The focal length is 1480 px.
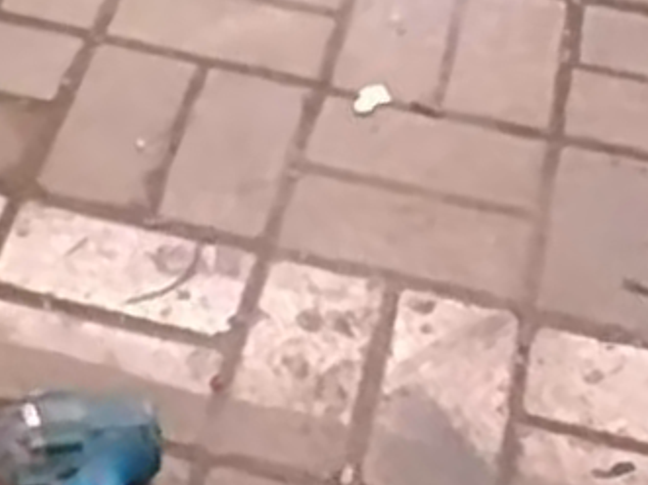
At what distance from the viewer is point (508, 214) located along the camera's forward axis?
3.808 ft

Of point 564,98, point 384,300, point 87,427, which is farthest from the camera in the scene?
point 564,98

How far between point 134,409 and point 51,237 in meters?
0.213

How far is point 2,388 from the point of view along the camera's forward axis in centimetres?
99.7

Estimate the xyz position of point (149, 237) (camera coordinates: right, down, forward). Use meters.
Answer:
(-0.131, -0.004, 1.109)

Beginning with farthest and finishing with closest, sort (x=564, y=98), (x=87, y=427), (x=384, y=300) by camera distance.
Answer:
1. (x=564, y=98)
2. (x=384, y=300)
3. (x=87, y=427)

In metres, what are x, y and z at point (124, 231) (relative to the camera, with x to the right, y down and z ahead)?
(-0.151, -0.008, 1.112)

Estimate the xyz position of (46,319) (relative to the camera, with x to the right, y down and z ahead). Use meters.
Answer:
(-0.199, 0.055, 1.049)

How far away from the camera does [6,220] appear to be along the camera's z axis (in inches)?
43.25

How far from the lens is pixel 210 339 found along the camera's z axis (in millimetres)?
1057

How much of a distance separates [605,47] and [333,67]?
232mm

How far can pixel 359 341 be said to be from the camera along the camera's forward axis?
1.071 m

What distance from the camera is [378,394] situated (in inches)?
40.69

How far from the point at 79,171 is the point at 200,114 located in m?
0.125

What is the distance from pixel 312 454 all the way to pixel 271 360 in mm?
88

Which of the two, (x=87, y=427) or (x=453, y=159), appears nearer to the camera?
(x=87, y=427)

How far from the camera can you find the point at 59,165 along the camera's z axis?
1.143 m

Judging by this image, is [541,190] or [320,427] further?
[541,190]

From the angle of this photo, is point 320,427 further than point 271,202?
No

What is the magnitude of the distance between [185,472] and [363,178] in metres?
0.314

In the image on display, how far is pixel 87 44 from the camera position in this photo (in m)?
1.246

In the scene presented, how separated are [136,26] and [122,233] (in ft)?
0.793

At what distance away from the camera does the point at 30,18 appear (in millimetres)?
1253
